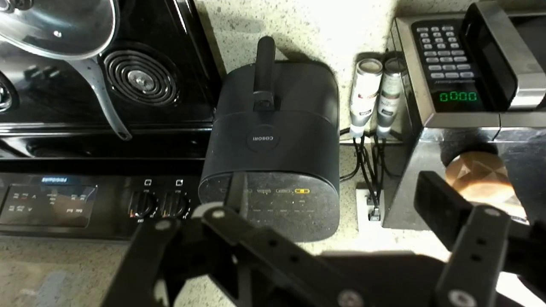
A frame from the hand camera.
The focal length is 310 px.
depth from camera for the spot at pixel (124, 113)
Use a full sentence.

The spot at pixel (124, 113) sits 734 mm from the camera.

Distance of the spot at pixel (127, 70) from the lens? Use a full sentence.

The range from the camera to the spot at pixel (127, 70) is 630 mm.

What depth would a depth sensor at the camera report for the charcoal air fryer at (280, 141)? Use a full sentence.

The picture puts the charcoal air fryer at (280, 141) at a depth of 514 mm.

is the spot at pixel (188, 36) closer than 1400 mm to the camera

yes

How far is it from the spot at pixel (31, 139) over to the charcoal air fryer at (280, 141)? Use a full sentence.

The distance from the spot at pixel (31, 139) to the charcoal air fryer at (280, 141) is 701 mm.

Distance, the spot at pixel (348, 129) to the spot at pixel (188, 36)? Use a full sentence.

Measured in 3D, the distance from the spot at pixel (348, 129) to the spot at pixel (188, 36) is 439 mm.

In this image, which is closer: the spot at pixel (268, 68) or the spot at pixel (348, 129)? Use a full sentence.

Of the spot at pixel (268, 68) and the spot at pixel (348, 129), the lower depth value goes to the spot at pixel (268, 68).

